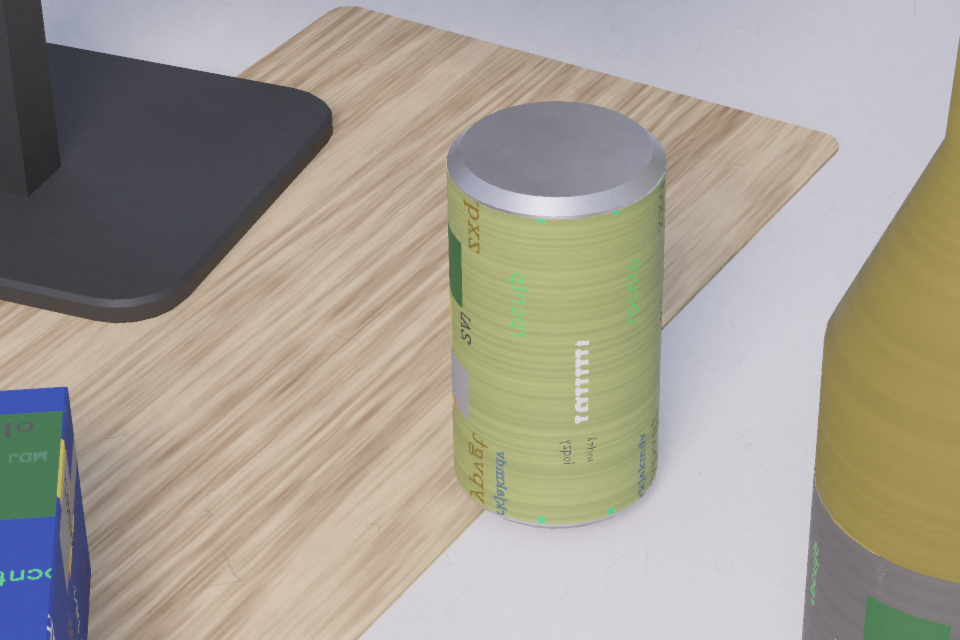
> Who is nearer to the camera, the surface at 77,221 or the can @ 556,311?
The can @ 556,311.
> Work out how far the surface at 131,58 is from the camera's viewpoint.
106 cm.
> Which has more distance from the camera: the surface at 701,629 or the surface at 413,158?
The surface at 413,158.
